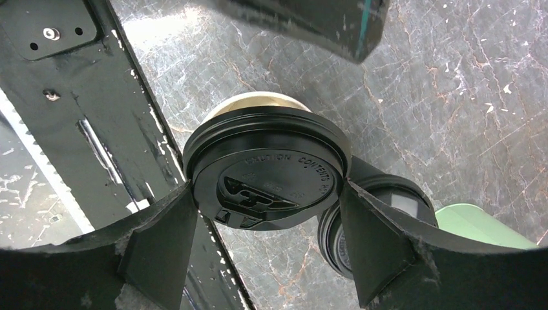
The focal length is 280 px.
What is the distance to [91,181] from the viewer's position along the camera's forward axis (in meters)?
0.284

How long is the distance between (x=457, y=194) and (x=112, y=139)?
394mm

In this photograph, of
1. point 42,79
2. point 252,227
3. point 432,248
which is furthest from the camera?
point 42,79

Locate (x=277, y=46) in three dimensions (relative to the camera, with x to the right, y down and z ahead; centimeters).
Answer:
(0.5, -10.3, 26.3)

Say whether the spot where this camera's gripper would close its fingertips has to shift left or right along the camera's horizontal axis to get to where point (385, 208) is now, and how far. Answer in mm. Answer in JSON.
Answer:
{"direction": "right", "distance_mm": 43}

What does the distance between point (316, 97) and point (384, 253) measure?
211 millimetres

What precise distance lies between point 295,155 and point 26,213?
1.053 ft

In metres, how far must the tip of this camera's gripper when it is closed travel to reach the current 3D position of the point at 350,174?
0.095

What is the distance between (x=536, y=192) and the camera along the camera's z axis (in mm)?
348

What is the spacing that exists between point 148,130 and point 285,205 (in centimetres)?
18.9

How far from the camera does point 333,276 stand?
14.20 inches

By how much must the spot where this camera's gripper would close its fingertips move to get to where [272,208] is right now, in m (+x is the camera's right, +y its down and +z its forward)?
(0.001, 0.012, 0.002)

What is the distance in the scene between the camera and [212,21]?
0.250 m

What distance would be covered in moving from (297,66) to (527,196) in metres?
0.337

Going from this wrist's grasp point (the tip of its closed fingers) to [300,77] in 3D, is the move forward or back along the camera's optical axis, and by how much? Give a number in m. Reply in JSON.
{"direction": "forward", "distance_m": 0.124}

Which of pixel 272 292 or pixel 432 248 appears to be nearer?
pixel 432 248

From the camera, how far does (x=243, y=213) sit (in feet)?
0.487

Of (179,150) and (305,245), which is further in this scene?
(305,245)

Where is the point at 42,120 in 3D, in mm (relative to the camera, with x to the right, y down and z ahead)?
(-215, -33, 259)

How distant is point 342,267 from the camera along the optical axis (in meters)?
0.207

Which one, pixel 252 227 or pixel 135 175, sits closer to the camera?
pixel 252 227

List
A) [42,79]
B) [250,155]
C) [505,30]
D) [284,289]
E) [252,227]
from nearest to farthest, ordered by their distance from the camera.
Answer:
[250,155] → [252,227] → [42,79] → [505,30] → [284,289]

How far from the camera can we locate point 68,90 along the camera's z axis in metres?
0.254

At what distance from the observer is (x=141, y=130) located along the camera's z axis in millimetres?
275

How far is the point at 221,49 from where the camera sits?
0.848 ft

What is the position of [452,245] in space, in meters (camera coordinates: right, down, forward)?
(0.044, 0.022, 0.067)

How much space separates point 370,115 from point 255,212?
19.5 cm
